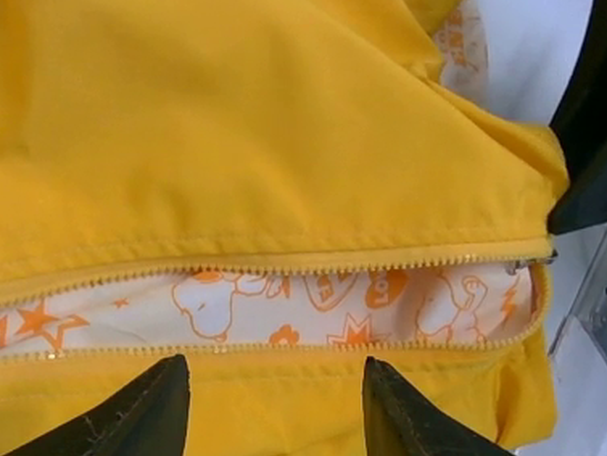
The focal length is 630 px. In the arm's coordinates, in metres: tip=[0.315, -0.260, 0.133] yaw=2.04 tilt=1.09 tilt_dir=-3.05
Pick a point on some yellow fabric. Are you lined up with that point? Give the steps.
Yellow fabric: pixel (41, 100)
Where the gripper would land if lowered vertically: (118, 369)
Gap right in the image ≈ -0.033 m
Gap up in the image ≈ 0.095 m
Image right, in the arm's axes = (cos(yaw), sin(yaw)) = (cos(2.04), sin(2.04)) = (-0.452, 0.892)
Image up, in the arm's axes = (-sin(yaw), cos(yaw)) = (-0.892, -0.452)
Move = gap right · image right + gap up · image up = -0.033 · (-0.452, 0.892) + 0.095 · (-0.892, -0.452) = (-0.070, -0.072) m
New position = tip + move = (0.315, -0.260) + (-0.070, -0.072) = (0.245, -0.332) m
Distance to move = √((-0.070)² + (-0.072)²) = 0.100 m
Lined up (within 0.02 m)? 0.100 ≥ 0.02, so no
